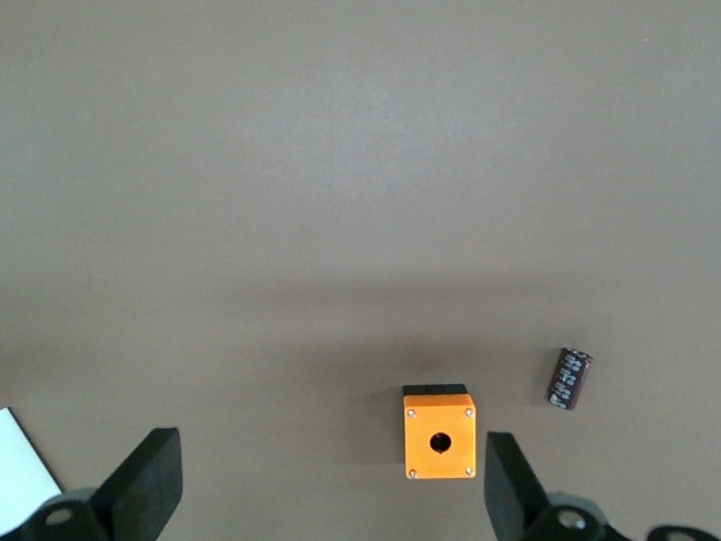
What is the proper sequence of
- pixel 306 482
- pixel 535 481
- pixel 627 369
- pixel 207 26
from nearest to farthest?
pixel 535 481
pixel 207 26
pixel 627 369
pixel 306 482

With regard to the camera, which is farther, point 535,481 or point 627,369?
point 627,369

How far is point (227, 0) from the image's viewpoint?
53.4cm

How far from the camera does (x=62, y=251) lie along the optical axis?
0.582 metres

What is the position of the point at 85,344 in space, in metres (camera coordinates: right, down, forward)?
(-0.313, 0.084, 0.597)

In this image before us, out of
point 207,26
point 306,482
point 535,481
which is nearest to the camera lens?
point 535,481

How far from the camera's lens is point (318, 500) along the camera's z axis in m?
0.612

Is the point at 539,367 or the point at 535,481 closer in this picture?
the point at 535,481

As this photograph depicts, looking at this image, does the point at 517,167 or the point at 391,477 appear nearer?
the point at 517,167

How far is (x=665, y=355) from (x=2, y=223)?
75.2cm

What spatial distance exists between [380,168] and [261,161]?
0.128 metres

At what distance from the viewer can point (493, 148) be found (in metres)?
0.544

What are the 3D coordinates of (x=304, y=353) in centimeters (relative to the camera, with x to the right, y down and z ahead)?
(-6.3, 9.3, 58.6)

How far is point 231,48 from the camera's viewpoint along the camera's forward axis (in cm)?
54.1

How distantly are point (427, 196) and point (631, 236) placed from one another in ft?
0.739

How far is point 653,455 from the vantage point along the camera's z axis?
1.925ft

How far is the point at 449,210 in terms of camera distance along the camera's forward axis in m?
0.555

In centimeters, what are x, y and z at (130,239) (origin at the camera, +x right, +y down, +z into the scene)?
(-25.3, -3.4, 57.6)

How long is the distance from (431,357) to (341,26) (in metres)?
0.368

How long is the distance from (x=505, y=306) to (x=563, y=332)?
7.1 cm

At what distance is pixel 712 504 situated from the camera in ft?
1.943

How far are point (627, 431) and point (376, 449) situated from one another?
0.286 meters

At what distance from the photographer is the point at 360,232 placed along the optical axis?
1.848ft
